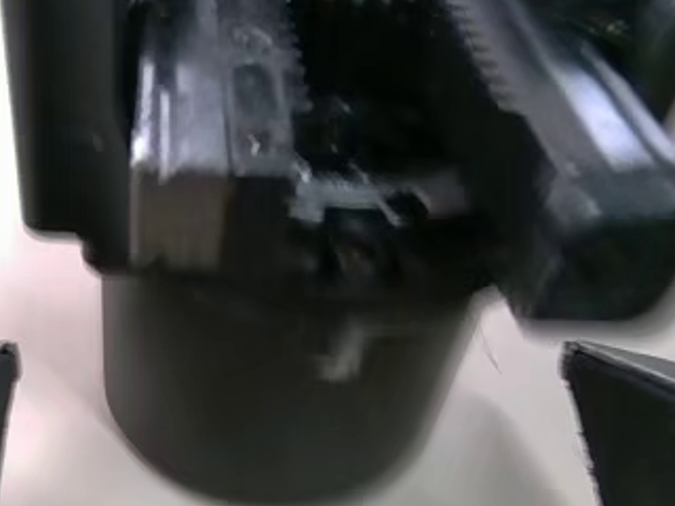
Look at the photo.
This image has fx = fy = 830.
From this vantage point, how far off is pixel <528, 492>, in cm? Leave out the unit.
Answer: 11.0
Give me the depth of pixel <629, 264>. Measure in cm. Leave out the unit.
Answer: 7.1
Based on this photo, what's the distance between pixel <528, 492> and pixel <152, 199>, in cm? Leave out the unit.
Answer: 7.2
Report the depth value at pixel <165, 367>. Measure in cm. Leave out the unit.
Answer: 9.6
